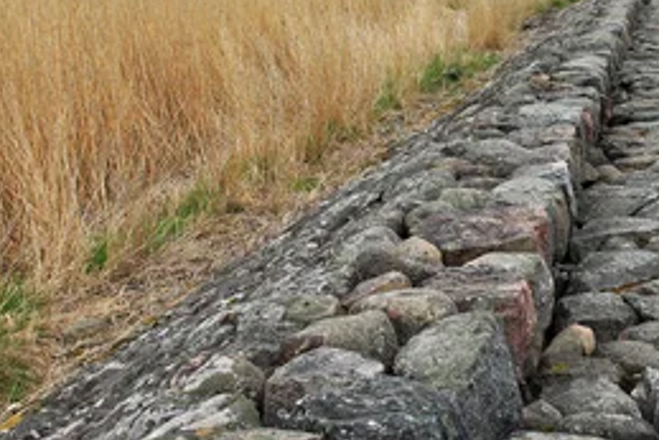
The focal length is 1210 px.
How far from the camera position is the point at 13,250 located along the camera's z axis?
14.0 ft

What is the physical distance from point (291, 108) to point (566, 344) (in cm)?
375

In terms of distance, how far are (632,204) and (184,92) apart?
2552mm

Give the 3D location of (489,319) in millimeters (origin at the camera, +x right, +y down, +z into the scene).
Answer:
(330, 205, 2492)

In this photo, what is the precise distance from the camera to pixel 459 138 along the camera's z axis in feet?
15.8

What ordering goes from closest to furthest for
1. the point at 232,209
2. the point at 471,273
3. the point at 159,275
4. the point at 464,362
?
the point at 464,362 → the point at 471,273 → the point at 159,275 → the point at 232,209

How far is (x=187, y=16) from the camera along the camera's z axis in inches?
261

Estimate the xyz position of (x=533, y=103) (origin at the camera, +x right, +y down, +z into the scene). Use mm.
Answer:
(911, -526, 5387)

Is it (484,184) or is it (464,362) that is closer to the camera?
(464,362)

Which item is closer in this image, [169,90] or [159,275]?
[159,275]

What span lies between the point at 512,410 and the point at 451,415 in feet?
1.20

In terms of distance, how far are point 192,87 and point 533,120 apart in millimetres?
1903

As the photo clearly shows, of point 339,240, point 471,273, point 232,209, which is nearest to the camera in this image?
point 471,273

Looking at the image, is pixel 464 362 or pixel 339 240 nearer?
pixel 464 362

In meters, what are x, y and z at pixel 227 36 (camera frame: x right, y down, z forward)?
(-0.53, -0.96, 6.50)

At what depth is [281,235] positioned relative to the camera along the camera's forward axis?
15.1 feet

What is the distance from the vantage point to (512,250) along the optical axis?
3147 mm

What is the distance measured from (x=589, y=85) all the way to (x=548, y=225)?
9.01ft

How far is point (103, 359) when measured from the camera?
3.43 metres

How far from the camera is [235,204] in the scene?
5.14 metres

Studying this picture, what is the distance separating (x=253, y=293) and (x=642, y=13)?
10.1 metres

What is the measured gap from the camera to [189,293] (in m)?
3.99

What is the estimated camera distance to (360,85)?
701cm
